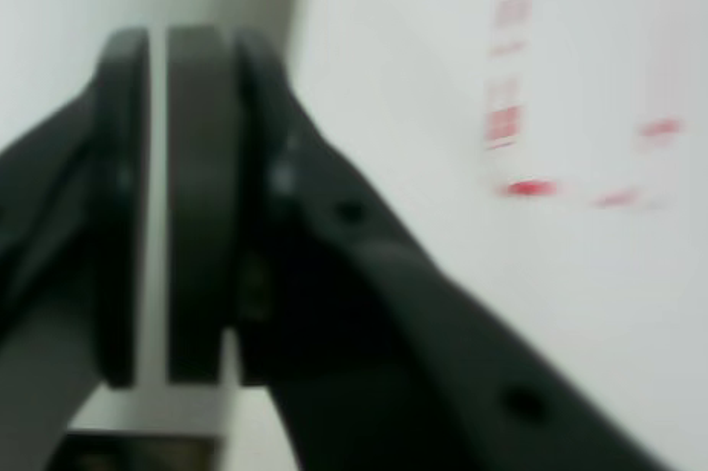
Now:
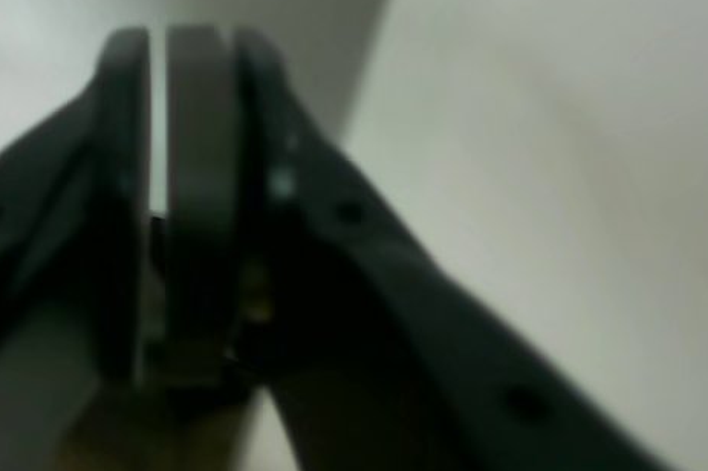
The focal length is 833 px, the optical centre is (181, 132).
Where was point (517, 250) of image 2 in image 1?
hidden
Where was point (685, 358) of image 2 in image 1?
out of view
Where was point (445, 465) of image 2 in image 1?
on the gripper
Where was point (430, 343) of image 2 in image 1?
on the gripper
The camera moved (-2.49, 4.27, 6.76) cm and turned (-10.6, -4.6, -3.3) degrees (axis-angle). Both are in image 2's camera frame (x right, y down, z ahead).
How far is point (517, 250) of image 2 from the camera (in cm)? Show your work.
Match in image 1: hidden, so can't triangulate
Depth by eye ≈ 37.1 cm
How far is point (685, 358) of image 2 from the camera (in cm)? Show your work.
Match in image 1: out of view, so can't triangulate
Depth by eye ≈ 32.0 cm
